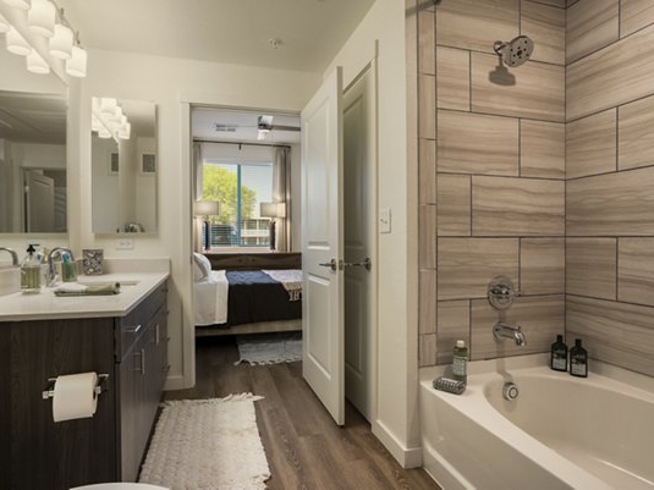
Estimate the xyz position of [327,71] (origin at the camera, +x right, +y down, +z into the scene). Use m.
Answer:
(0.00, -1.34, 2.90)

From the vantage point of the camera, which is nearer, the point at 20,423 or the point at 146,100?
the point at 20,423

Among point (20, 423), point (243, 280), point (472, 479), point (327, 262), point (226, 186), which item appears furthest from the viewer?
point (226, 186)

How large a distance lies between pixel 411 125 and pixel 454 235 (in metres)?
0.56

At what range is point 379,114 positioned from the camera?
6.73 ft

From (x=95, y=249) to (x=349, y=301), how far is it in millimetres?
1782

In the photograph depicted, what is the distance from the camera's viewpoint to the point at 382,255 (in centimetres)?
205

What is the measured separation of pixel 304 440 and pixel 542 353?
4.44ft

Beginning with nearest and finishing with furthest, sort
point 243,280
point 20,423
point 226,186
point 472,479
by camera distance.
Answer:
1. point 20,423
2. point 472,479
3. point 243,280
4. point 226,186

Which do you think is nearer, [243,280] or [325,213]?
[325,213]

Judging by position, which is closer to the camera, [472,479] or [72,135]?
[472,479]

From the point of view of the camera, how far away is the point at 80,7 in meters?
2.12

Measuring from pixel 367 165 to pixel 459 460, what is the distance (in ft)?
5.07

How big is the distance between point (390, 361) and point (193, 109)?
2.26 meters

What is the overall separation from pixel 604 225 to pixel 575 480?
1.24 meters

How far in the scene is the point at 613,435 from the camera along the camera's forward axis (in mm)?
1663

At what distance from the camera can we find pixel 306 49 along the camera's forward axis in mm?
2613

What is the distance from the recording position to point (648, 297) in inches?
64.9

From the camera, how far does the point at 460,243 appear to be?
1.85 m

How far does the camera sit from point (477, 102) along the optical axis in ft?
6.12

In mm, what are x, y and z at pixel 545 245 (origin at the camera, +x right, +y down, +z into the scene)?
(1149, 0, 2001)

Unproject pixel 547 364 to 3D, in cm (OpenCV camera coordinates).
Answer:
(116, 63, 200)

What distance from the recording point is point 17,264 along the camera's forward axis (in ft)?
5.90
